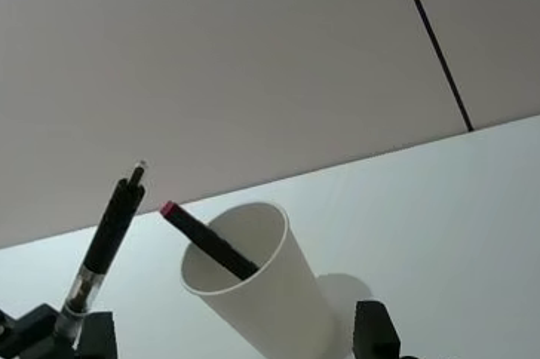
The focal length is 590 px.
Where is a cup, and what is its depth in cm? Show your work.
Location: (278, 309)
Opposite edges: (233, 327), (299, 250)
Size in pixels = √((299 − 233)² + (327 − 250)²) = 101 px
Physical size ≈ 7.2 cm
Distance from the camera = focal length × physical size ÷ size in pixels = 590 × 7.2 ÷ 101 = 42.1 cm
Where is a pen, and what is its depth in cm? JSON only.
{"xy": [196, 230], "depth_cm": 43.7}
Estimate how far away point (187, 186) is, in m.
0.708
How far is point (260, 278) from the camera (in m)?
0.381
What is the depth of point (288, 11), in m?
0.523
